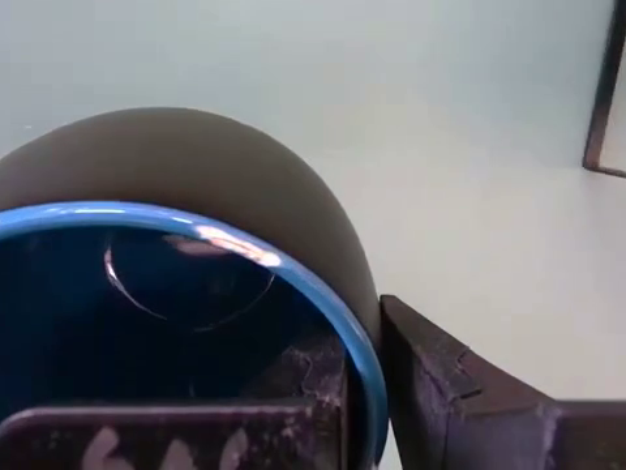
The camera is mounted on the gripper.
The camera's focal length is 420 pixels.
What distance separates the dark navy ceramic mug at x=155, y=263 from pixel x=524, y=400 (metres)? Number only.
0.111
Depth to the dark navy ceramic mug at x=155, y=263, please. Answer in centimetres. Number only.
13.4
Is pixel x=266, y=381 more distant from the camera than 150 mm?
No.
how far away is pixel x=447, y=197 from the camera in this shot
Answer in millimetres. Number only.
223
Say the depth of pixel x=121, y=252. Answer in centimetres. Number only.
13.1
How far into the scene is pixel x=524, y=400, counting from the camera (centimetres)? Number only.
5.7
